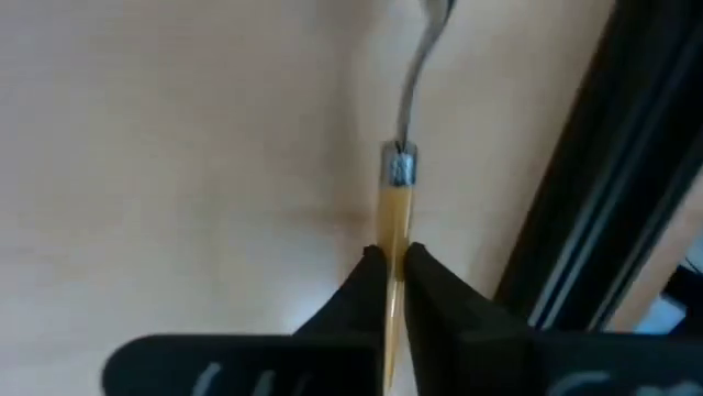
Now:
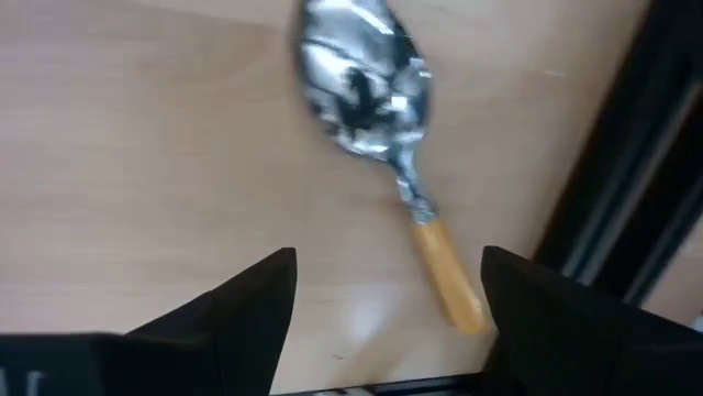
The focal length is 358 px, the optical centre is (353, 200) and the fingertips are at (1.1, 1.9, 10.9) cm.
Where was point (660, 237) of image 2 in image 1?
[647, 221]
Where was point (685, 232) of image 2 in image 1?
[673, 209]
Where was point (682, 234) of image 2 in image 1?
[670, 212]
